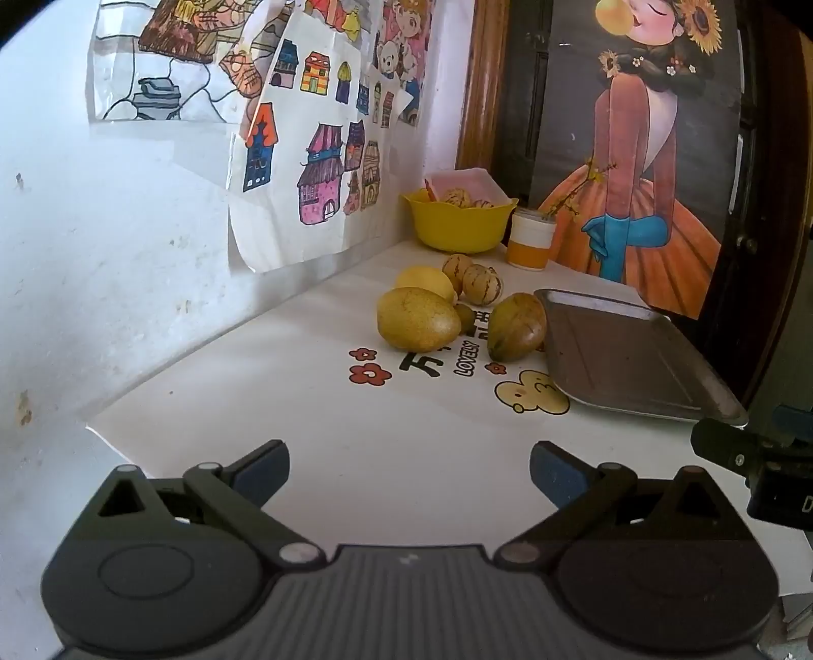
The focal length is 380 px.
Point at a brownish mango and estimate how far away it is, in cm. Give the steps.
Location: (517, 326)
Edge pixels: (514, 361), (519, 292)
Size in the image = √((519 − 514)² + (361 − 292)²) = 69 px
True size ≈ 6.0 cm
Distance from the camera = focal length × true size ÷ size in the image = 380 × 6.0 ÷ 69 = 33.0 cm
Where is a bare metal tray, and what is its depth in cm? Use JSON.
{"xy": [630, 355], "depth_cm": 36.4}
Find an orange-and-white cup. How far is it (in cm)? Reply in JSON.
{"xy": [531, 242], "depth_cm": 61.5}
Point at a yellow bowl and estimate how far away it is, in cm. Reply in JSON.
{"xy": [460, 223], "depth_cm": 60.1}
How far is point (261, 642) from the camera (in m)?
0.04
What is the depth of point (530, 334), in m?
0.30
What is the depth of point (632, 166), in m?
0.77
